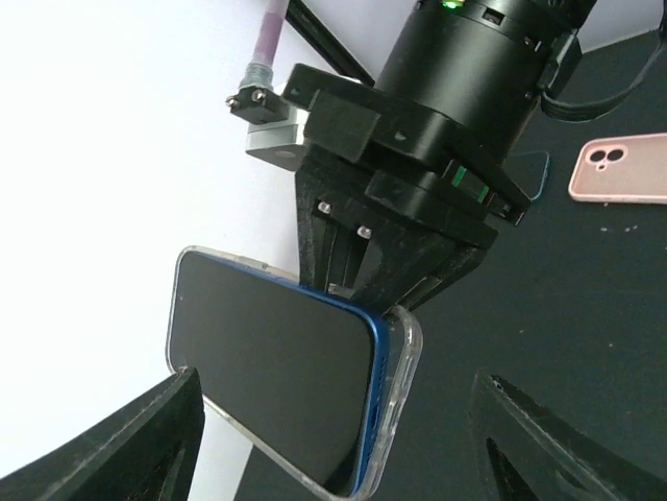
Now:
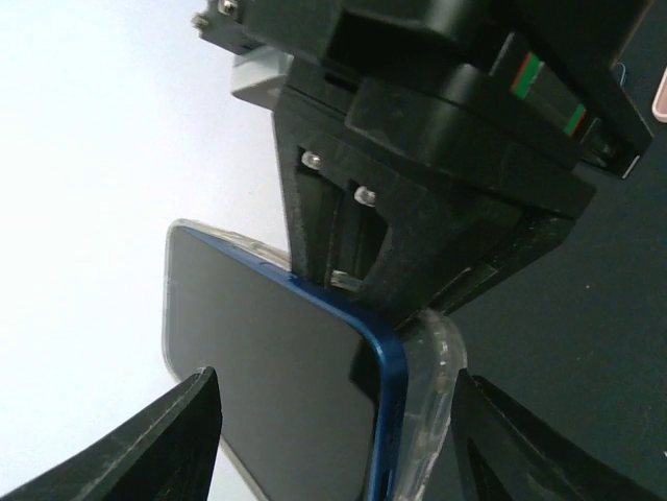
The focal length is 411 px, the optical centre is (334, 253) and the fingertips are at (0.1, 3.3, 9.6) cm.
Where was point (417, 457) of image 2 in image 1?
[393, 401]
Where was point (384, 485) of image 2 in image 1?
[374, 415]
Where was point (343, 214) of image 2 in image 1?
[337, 243]
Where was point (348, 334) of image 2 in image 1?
[350, 320]
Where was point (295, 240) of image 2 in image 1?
[305, 261]
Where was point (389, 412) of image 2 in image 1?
[380, 365]
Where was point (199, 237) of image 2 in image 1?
[214, 259]
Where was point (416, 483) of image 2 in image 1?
[392, 419]
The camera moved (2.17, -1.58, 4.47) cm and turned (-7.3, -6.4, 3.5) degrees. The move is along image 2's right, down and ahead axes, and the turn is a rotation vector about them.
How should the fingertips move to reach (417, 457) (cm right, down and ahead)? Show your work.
Same point in image 1: (393, 401)
Lens distortion: small
Without the rotation = (393, 401) rotated by (7.3, 6.4, -3.5) degrees = (445, 342)
Parallax in y = 342 - 457 = -115 px
Pixels from centre = 342 - 253 = 89 px
Depth = (focal length × move down - pixels from centre × move ahead) / parallax = (411 × (-1.58) - 89 × 4.47) / (-115) = (-649.38 - 397.83) / (-115) = -1047.21 / (-115) = 9.1 cm
Right of the camera = (x - centre x) × depth / focal length = (417 - 334) × 9.1 / 411 = 1.8 cm
Down from the camera = (y - centre y) × depth / focal length = (457 - 253) × 9.1 / 411 = 4.5 cm
Offset = (right, down, depth) - fingertips = (1.8, 4.5, 9.1) - (0.1, 3.3, 9.6) = (1.7, 1.2, -0.5) cm
Would closing now pinch that exact spot? yes
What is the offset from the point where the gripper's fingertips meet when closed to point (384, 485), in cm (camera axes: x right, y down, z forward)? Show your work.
Same point in image 1: (374, 415)
Lens distortion: small
Without the rotation = (374, 415) rotated by (7.3, 6.4, -3.5) degrees = (427, 355)
Parallax in y = 355 - 485 = -130 px
Pixels from centre = 355 - 253 = 102 px
Depth = (focal length × move down - pixels from centre × move ahead) / parallax = (411 × (-1.58) - 102 × 4.47) / (-130) = (-649.38 - 455.94) / (-130) = -1105.32 / (-130) = 8.5 cm
Right of the camera = (x - centre x) × depth / focal length = (384 - 334) × 8.5 / 411 = 1.0 cm
Down from the camera = (y - centre y) × depth / focal length = (485 - 253) × 8.5 / 411 = 4.8 cm
Offset = (right, down, depth) - fingertips = (1.0, 4.8, 8.5) - (0.1, 3.3, 9.6) = (0.9, 1.5, -1.1) cm
Would closing now pinch that exact spot? yes
